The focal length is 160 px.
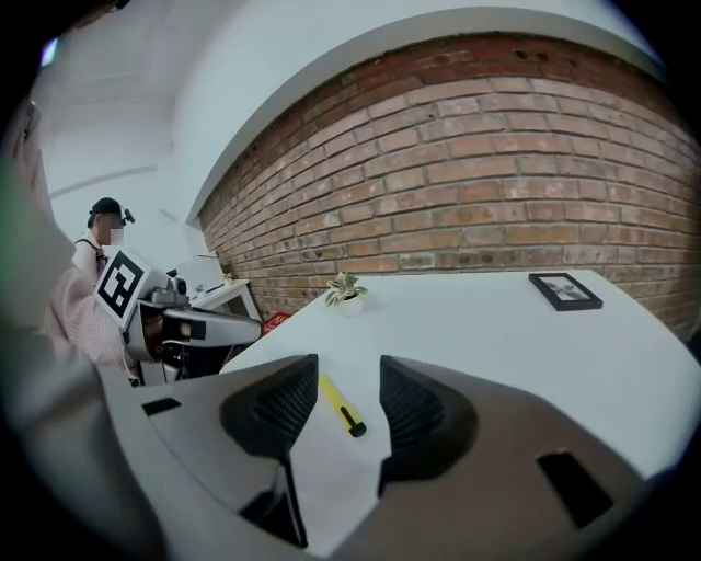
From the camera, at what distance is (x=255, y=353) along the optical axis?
0.905 ft

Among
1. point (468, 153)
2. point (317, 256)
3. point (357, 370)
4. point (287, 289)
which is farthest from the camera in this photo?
point (287, 289)

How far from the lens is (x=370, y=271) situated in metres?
0.558

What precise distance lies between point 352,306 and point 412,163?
1.314ft

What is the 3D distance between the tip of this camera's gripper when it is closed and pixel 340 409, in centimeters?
10.0

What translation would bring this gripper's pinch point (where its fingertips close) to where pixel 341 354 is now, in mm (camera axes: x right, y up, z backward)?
(-11, -65, -135)

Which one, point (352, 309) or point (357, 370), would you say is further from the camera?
point (352, 309)

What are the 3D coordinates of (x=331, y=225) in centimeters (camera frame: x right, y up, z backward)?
(-7.6, 19.0, -56.8)

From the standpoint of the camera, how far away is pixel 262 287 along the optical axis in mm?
965

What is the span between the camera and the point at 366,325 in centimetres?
29.9

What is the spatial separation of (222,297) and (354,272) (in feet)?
2.972

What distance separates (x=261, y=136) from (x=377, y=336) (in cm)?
93.9

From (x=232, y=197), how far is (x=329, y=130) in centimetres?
75.8

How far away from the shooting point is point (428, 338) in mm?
229

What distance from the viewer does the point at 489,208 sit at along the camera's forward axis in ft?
1.066

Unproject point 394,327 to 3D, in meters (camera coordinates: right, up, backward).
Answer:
(0.073, -0.085, -0.275)

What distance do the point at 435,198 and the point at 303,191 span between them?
461mm

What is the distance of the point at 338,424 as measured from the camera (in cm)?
13.7

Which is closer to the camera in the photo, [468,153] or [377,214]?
[468,153]

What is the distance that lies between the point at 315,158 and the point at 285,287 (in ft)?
2.042

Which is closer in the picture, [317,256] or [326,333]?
[326,333]

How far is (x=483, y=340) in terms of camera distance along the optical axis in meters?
0.188

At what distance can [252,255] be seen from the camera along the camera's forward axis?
0.897 metres

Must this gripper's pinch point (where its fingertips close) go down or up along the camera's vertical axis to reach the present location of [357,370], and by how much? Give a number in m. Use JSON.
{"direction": "down", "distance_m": 0.071}

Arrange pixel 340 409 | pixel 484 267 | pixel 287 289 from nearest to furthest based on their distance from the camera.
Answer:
pixel 340 409, pixel 484 267, pixel 287 289

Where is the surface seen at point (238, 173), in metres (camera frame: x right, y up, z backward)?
(-0.642, 0.589, -0.723)

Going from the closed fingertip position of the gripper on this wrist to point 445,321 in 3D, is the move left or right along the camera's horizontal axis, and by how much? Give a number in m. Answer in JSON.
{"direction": "right", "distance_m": 0.163}
